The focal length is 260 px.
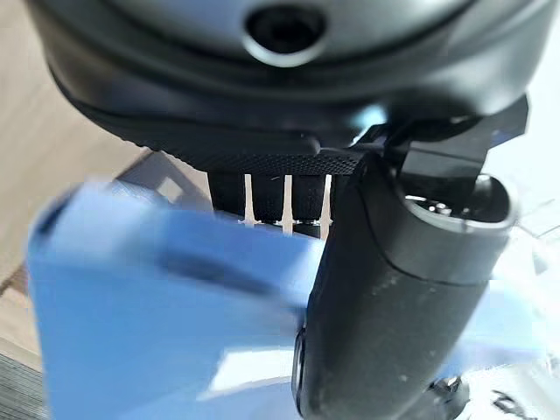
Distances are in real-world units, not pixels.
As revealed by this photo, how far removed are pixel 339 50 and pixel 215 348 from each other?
0.125 meters

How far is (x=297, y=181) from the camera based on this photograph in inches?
5.52

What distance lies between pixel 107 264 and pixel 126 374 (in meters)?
0.075

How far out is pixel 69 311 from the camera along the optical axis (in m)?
0.106

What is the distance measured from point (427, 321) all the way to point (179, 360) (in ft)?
0.385

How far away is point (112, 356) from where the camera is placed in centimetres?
12.4

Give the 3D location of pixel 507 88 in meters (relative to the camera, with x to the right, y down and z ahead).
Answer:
(0.038, -0.023, 0.047)

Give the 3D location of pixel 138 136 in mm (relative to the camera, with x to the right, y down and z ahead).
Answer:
(-36, -19, 62)

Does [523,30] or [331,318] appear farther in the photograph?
[331,318]

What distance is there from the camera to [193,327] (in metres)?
0.113

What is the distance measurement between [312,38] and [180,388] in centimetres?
16.5

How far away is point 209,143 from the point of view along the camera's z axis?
64 millimetres

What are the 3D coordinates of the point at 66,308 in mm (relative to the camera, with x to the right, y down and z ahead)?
(-89, 35, 105)

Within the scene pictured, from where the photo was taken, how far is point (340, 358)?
0.069 meters

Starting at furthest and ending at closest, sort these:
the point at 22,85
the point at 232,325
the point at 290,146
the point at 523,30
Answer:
1. the point at 22,85
2. the point at 232,325
3. the point at 290,146
4. the point at 523,30

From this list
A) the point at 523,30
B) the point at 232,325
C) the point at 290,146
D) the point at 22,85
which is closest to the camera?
the point at 523,30

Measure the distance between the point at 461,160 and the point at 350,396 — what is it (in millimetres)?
66

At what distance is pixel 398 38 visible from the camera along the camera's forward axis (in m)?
0.040

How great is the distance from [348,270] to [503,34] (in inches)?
1.91

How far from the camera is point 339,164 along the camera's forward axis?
102 millimetres

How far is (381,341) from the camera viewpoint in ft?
0.207

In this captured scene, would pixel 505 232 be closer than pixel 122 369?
Yes

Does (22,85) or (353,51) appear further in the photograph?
(22,85)
